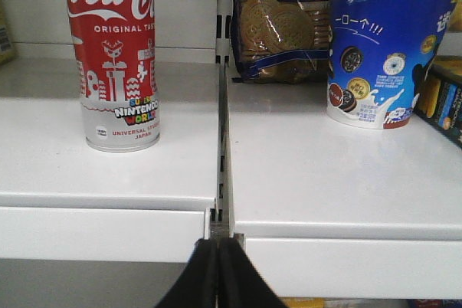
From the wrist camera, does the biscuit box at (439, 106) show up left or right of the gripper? right
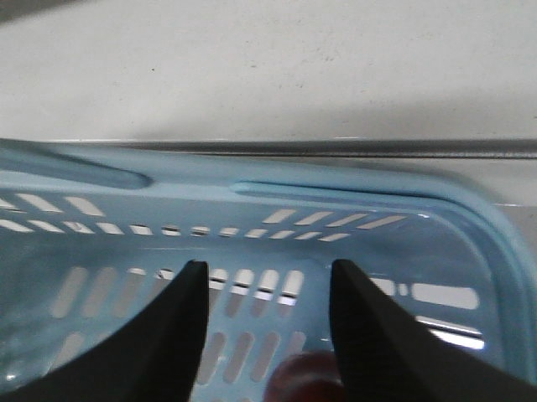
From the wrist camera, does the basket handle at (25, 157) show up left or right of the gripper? left
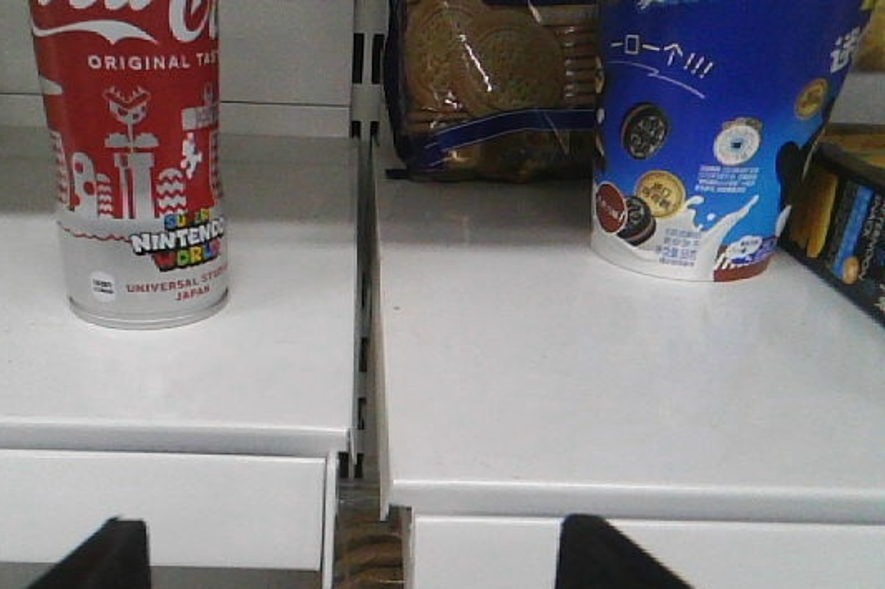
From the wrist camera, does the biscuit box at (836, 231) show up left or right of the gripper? right
